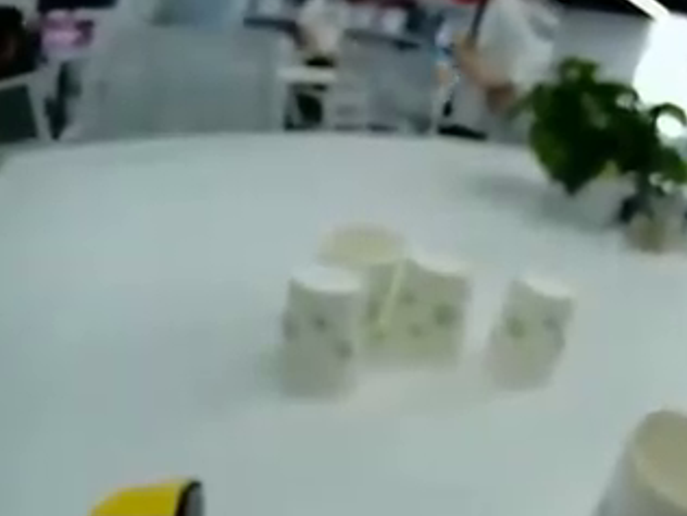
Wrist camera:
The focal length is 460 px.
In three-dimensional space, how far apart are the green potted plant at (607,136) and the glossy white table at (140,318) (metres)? 0.734 metres
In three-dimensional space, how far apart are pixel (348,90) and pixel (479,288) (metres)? 2.387 metres
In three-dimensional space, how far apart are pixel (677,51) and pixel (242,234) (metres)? 5.599 metres
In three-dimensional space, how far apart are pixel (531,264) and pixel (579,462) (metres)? 0.349 metres
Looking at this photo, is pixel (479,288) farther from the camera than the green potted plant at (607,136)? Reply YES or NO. NO
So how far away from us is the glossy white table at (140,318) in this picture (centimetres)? 39.0 centimetres
